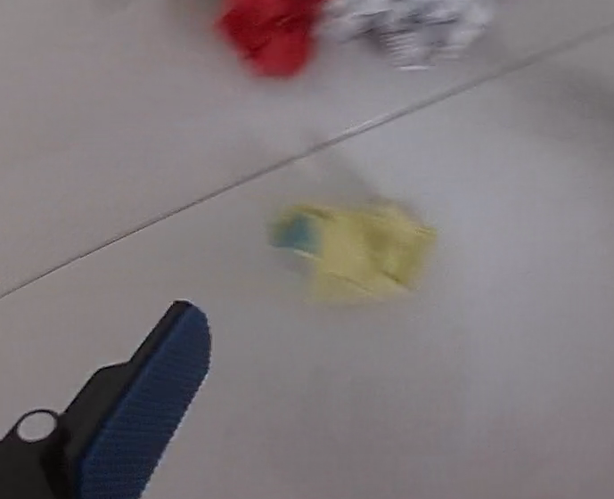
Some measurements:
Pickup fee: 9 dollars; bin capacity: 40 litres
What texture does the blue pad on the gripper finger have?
It has a finely ridged texture.

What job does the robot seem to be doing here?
It seems to be picking up crumpled pieces of litter from a pale surface.

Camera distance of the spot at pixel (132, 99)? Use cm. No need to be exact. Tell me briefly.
About 25 cm from the camera.

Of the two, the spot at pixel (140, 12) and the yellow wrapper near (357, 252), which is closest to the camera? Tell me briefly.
Closer: the yellow wrapper near (357, 252)

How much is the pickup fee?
9 dollars

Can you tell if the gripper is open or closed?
It looks open, as only one finger is in view and nothing is pressed against it.

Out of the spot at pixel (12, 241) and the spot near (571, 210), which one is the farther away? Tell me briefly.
The spot at pixel (12, 241) is farther.

